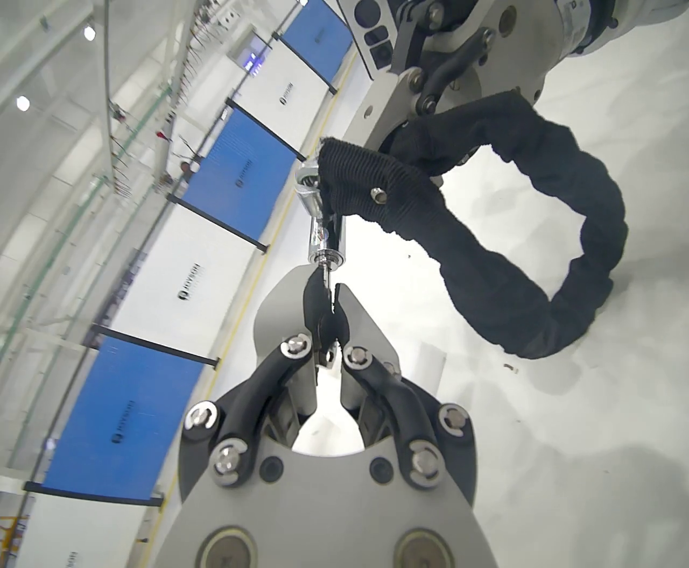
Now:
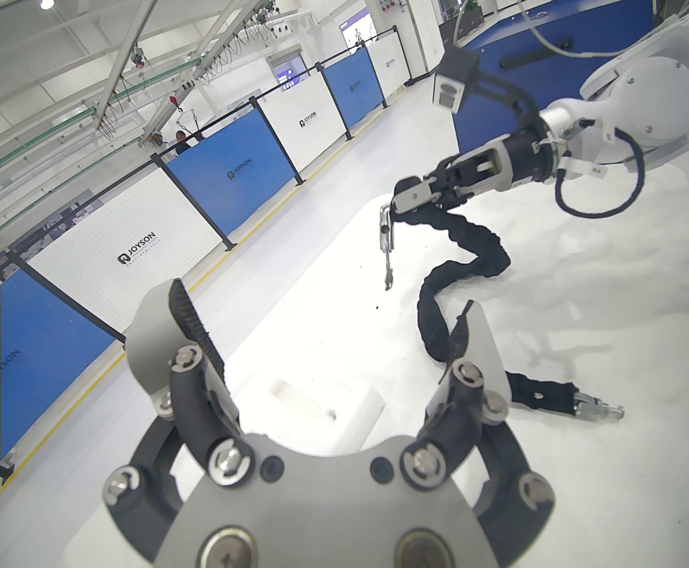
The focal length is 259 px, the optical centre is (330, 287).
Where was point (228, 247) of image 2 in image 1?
[263, 250]
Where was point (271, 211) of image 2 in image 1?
[288, 201]
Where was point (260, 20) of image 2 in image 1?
[204, 21]
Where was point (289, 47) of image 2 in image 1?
[242, 32]
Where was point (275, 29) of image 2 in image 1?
[222, 21]
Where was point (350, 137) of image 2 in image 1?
[335, 91]
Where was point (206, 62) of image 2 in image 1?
[175, 87]
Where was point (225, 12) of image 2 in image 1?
[171, 30]
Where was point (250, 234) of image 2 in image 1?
[277, 230]
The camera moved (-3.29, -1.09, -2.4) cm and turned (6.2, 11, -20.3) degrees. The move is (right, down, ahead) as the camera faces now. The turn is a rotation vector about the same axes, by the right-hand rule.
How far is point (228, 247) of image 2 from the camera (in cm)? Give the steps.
In image 1: (263, 250)
Lens distortion: small
With the camera's turn undone = (263, 250) rotated by (-6.2, -11, 20.3) degrees = (222, 245)
Parallax in x = 222 - 228 = -6 px, too small to triangulate
Depth ~ 302.7 cm
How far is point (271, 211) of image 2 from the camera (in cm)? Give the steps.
In image 1: (288, 201)
Lens distortion: small
With the camera's turn undone = (288, 201) rotated by (-6.2, -11, 20.3) degrees = (267, 210)
Parallax in x = 267 - 271 = -4 px, too small to triangulate
Depth ~ 343.1 cm
